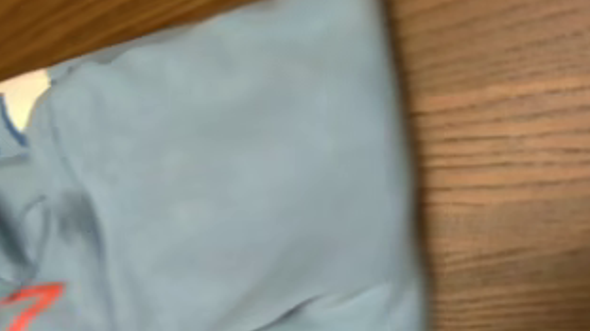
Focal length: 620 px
How far away does the point at (91, 123) sit from the point where this was shot?
[A] 35.3 centimeters
[B] 68.8 centimeters

A

Compute the depth of the point at (526, 241) in camera coordinates.
[A] 10.3 centimeters
[B] 27.4 centimeters
[C] 44.6 centimeters
[D] 16.8 centimeters

B

Checking: how far is the point at (38, 146) from the point at (91, 123)?
[A] 7.9 centimeters
[B] 4.5 centimeters

B

So how far away from us is the point at (486, 263) in this picture?
[A] 53.0 centimeters
[B] 14.9 centimeters
[C] 28.0 centimeters

C

Which one's further back, the point at (282, 50) or the point at (38, 146)?
[A] the point at (38, 146)
[B] the point at (282, 50)

A

